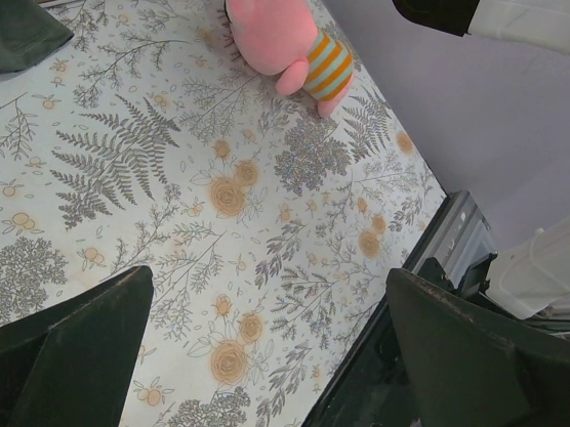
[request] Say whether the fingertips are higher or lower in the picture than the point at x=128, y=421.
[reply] higher
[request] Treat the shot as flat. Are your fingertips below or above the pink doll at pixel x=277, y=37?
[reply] below
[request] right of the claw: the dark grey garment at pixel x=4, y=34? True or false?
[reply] false
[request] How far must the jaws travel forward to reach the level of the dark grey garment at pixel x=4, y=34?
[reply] 263 millimeters
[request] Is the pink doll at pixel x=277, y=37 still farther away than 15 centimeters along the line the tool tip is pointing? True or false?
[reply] true
